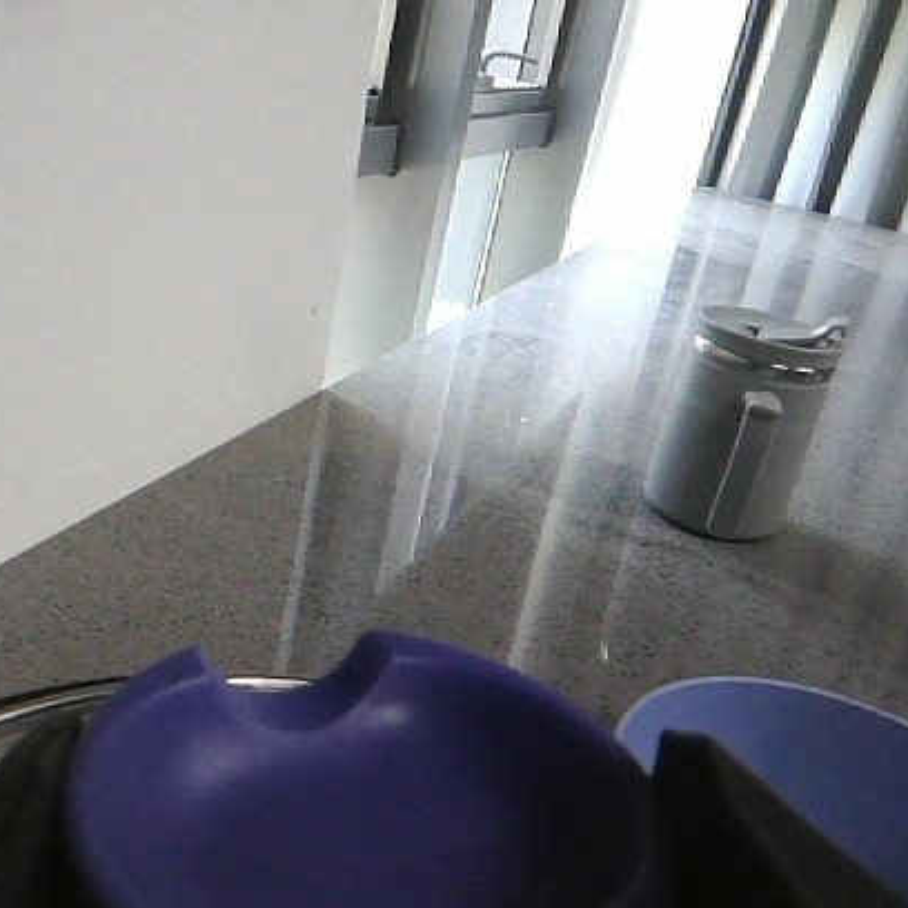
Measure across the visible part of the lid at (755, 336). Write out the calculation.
Physical size ≈ 8.2 cm
Edges: (699, 331), (839, 345)
Size in the image = √((839 - 699)² + (345 - 331)²) = 141 px
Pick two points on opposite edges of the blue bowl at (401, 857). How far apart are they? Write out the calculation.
Physical size ≈ 5.2 cm
Edges: (72, 776), (664, 905)
Size in the image = √((664 - 72)² + (905 - 776)²) = 606 px
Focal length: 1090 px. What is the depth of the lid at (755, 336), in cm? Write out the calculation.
Distance from the camera = focal length × physical size / size in the image = 1090 × 8.2 / 141 = 63.4 cm
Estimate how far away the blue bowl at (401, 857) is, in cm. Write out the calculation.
Distance from the camera = focal length × physical size / size in the image = 1090 × 5.2 / 606 = 9.4 cm
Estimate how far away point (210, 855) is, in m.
0.097
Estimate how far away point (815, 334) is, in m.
0.635
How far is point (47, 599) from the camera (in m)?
0.475
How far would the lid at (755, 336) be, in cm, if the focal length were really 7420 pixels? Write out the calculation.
Distance from the camera = focal length × physical size / size in the image = 7420 × 8.2 / 141 = 431.5 cm
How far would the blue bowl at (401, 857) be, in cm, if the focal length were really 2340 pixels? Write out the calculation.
Distance from the camera = focal length × physical size / size in the image = 2340 × 5.2 / 606 = 20.1 cm
